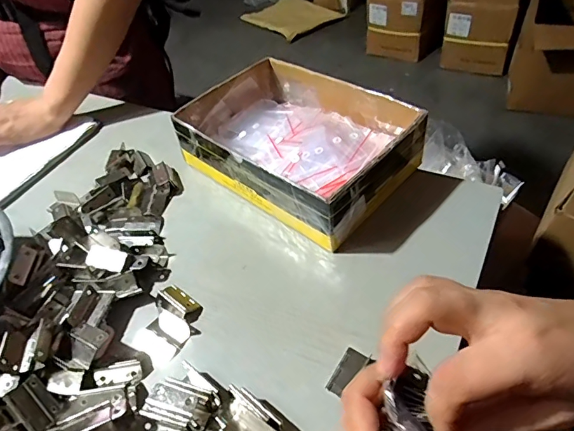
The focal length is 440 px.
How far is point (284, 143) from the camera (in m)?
0.487
